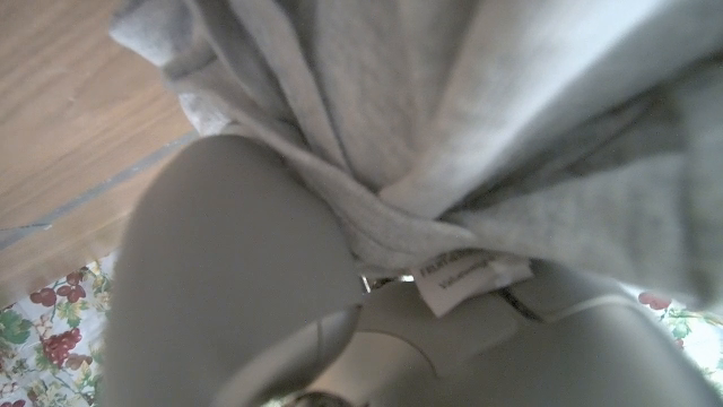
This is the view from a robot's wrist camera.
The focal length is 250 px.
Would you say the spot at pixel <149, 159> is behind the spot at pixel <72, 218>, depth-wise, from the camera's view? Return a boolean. false
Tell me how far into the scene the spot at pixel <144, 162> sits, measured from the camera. About 222 millimetres.
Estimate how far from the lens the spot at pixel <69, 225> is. Maybe 274 millimetres.
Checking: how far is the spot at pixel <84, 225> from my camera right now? That's 295 millimetres.
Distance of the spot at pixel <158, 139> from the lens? Roughly 200 millimetres from the viewpoint.
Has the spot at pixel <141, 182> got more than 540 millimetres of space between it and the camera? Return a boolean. false
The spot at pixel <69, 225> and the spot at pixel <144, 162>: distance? Roughly 147 millimetres in a straight line.
